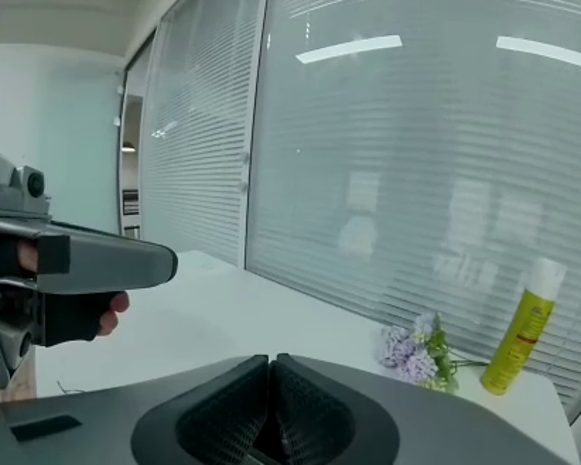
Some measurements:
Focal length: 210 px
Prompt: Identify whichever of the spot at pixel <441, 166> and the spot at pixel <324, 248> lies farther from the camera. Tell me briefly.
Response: It would be the spot at pixel <324, 248>.

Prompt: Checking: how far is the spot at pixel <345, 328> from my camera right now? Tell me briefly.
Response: The depth is 451mm.

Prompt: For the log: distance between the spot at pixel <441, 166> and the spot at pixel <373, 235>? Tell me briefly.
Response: About 206mm.

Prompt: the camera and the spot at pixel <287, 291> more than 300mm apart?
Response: yes

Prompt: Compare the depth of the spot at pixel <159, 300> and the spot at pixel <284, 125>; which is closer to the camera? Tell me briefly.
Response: I'd say the spot at pixel <159, 300>.

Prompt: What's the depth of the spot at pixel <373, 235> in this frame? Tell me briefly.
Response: The depth is 475mm.

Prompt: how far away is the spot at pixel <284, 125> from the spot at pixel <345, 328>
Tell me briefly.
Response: Somewhere around 557mm.

